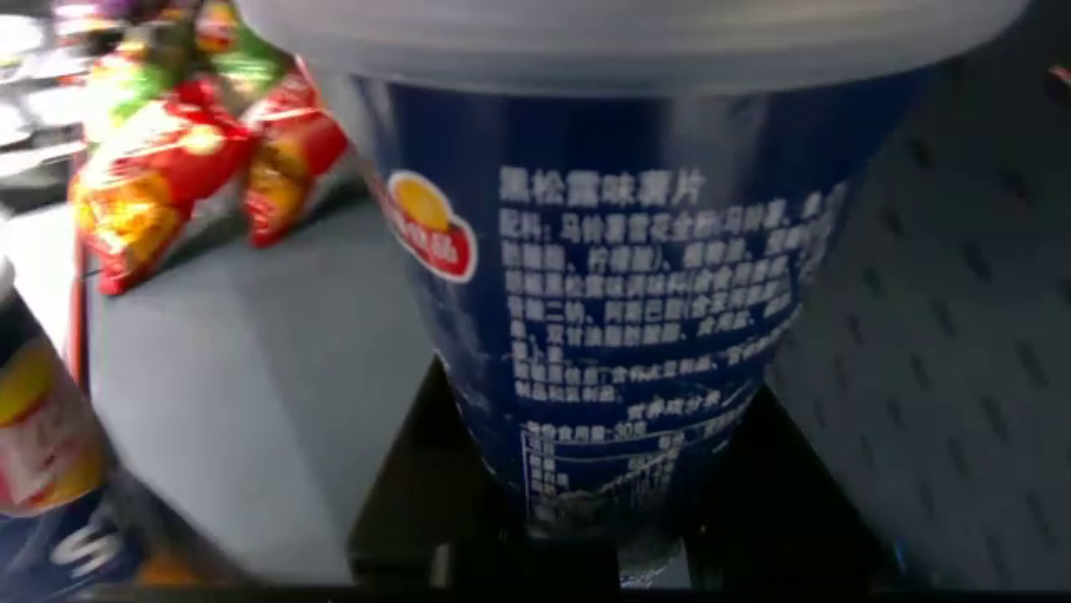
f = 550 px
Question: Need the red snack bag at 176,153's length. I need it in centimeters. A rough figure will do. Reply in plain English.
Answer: Physically, the red snack bag at 176,153 is about 16 cm in length.

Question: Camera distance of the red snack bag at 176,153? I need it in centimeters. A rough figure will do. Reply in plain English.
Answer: The red snack bag at 176,153 has a depth from the camera of 49 cm.

